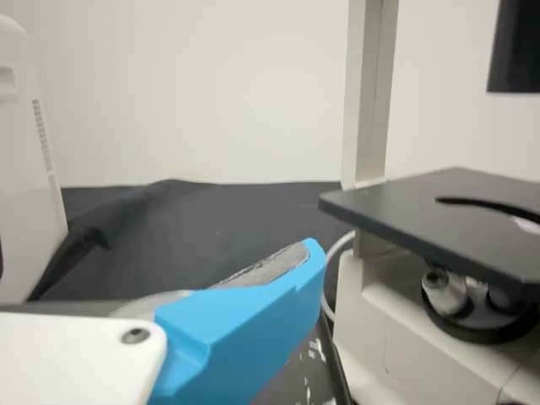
Q: Estimate the camera's range to the stage near (439,215). [cm] Answer in JSON.
A: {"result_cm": 25.2}
Q: Where along the depth axis is the point at (175,50), counting from the camera in cm? Answer in JSON.
A: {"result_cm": 94.6}
Q: Does the point at (31,148) or the point at (481,104) sit farther from the camera? Answer in JSON.
A: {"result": "point at (481,104)"}
Q: what is distance of the point at (361,291) to the camera
[cm] Answer in JSON.
A: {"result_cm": 32.4}
Q: Quick sanity check: the point at (261,72) more than 60cm out from the camera? Answer in JSON.
A: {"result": true}
